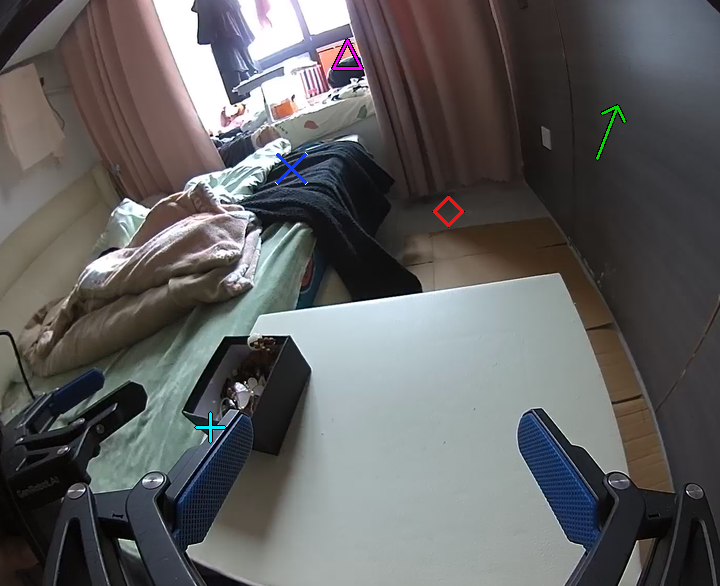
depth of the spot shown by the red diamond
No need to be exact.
Around 1.52 m.
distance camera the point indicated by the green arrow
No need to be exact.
Around 0.48 m.
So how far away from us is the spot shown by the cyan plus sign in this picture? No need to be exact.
Around 0.29 m.
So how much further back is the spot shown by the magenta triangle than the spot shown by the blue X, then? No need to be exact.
Around 0.71 m.
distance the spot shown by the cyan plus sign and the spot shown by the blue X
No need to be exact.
Around 1.12 m.
